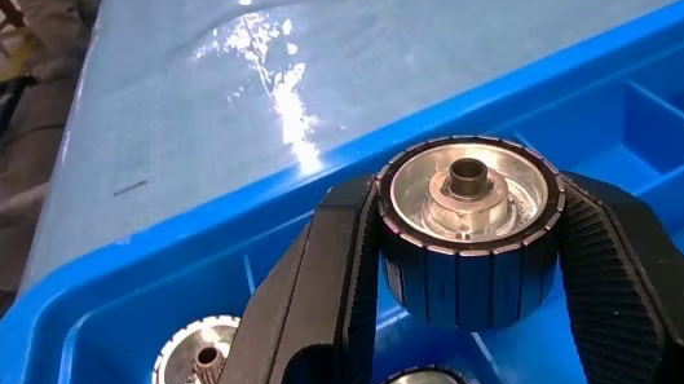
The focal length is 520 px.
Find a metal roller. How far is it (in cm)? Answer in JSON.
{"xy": [470, 204], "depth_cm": 8.7}
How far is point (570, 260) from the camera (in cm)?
8.8
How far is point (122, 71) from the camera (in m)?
0.409
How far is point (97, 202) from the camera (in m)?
0.292
